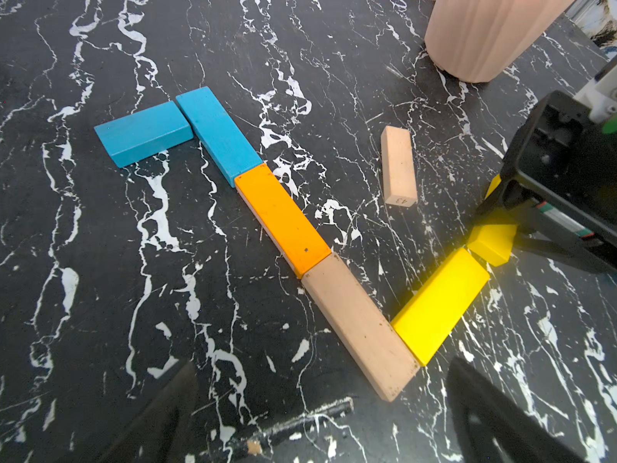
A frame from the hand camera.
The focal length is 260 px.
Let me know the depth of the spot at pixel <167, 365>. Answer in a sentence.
The depth of the spot at pixel <167, 365> is 16.0 centimeters.
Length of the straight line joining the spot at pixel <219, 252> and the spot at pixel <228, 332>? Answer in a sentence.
The distance from the spot at pixel <219, 252> to the spot at pixel <228, 332> is 5.2 centimeters.
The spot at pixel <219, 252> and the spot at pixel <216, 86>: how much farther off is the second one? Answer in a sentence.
The extra depth of the spot at pixel <216, 86> over the spot at pixel <219, 252> is 6.2 centimeters.
